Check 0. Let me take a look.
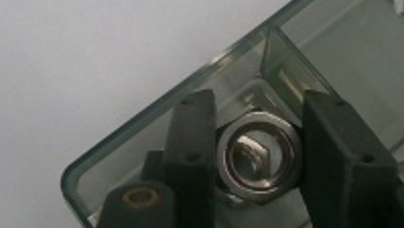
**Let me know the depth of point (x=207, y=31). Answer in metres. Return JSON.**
{"result_m": 0.155}

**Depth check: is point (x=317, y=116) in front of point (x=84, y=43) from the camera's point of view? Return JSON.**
{"result": true}

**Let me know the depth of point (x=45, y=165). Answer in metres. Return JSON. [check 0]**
{"result_m": 0.145}

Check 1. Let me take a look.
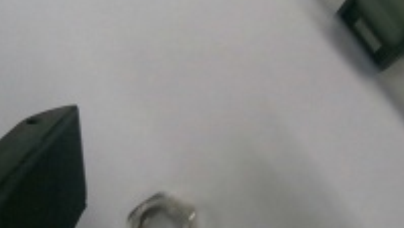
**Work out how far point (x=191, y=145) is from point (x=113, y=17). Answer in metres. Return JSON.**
{"result_m": 0.058}

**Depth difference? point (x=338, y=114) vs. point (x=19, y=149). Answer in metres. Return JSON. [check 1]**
{"result_m": 0.075}

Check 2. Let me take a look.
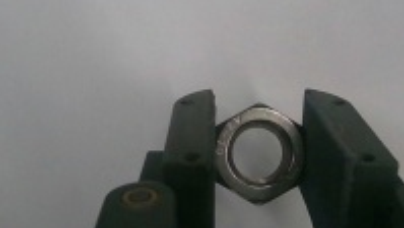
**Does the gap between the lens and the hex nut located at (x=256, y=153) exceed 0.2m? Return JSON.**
{"result": false}

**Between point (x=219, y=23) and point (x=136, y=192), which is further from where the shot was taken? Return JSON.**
{"result": "point (x=219, y=23)"}

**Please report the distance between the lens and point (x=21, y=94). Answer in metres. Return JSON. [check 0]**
{"result_m": 0.152}

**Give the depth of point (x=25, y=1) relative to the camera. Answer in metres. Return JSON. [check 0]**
{"result_m": 0.160}

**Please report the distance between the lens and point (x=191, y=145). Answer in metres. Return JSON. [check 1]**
{"result_m": 0.154}

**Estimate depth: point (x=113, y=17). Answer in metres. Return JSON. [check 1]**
{"result_m": 0.169}

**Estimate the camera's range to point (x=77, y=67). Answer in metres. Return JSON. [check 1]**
{"result_m": 0.164}

